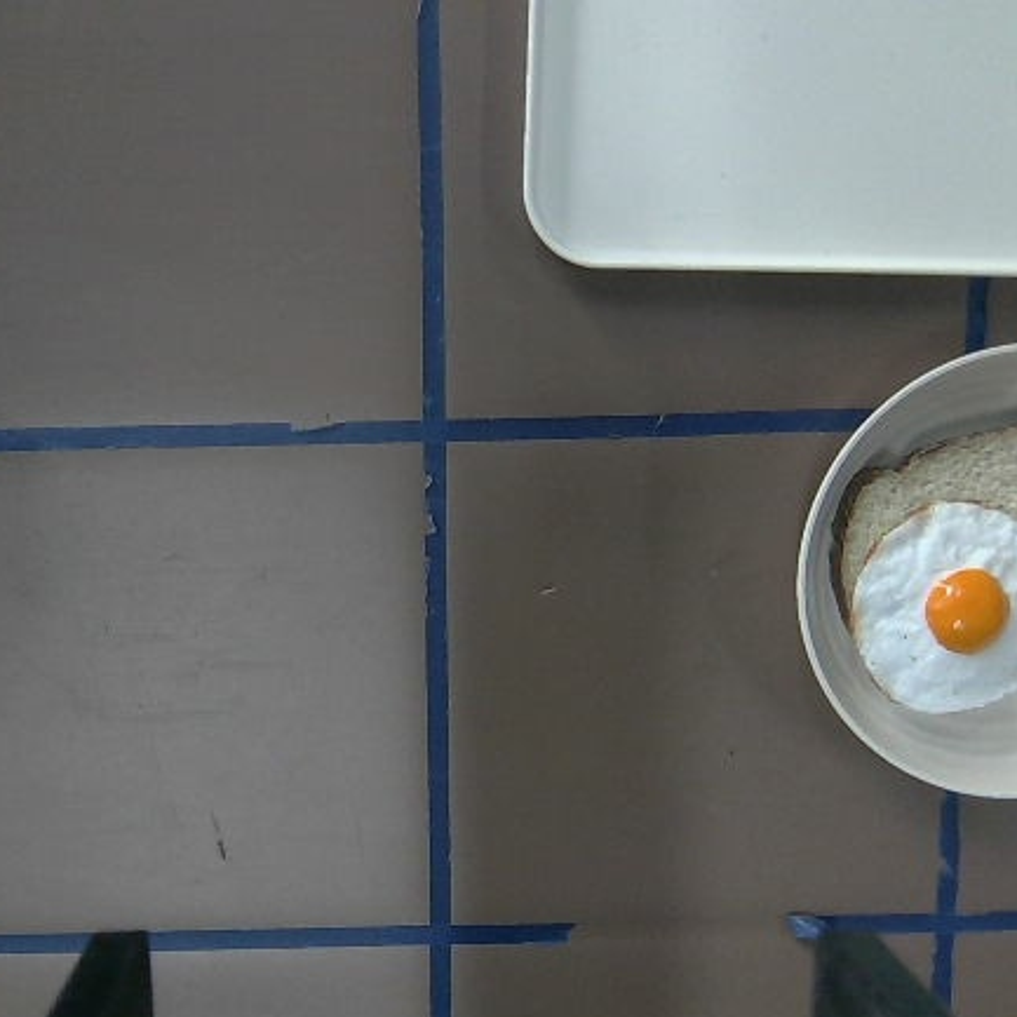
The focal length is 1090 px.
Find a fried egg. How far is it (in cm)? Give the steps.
Location: (959, 593)
Edges: (896, 698), (1014, 522)
Span in the image = sqrt((1014 - 896)^2 + (698 - 522)^2) = 212 px
Actual span ≈ 9.0 cm
Depth = focal length * actual span / span in the image = 1090 * 9.0 / 212 = 46.3 cm
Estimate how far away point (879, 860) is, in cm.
51.3
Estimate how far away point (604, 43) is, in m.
0.464
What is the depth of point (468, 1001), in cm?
52.3
